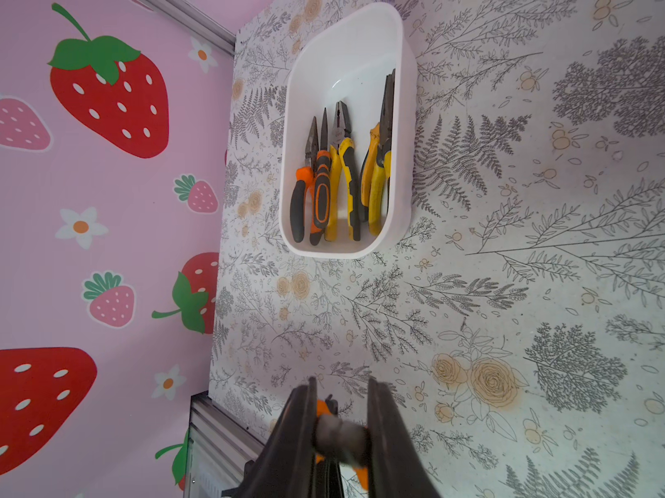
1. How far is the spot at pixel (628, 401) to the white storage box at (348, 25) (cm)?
40.1 centimeters
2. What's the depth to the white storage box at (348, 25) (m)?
0.307 meters
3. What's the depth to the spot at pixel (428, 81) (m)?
0.306 meters
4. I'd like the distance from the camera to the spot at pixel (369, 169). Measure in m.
0.328 meters
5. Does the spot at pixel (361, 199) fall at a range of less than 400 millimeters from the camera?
yes
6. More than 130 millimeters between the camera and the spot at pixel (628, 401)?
yes
